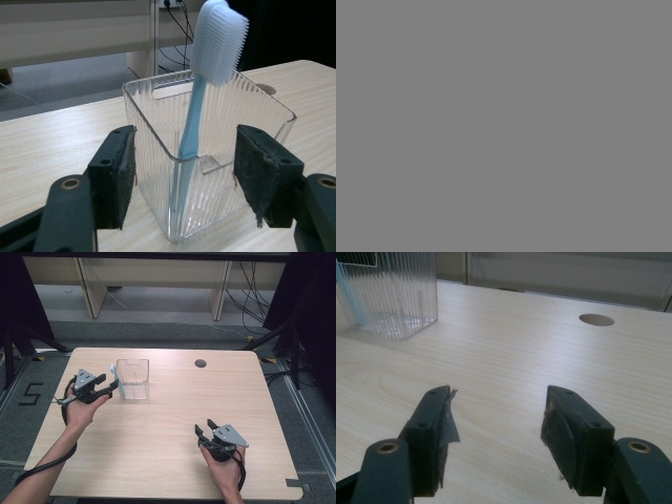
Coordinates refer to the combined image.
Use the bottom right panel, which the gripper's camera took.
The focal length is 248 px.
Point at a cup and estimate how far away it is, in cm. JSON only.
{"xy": [390, 291], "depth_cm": 27.1}
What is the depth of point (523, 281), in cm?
154.4
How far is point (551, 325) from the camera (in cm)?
34.7
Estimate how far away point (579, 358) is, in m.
0.275
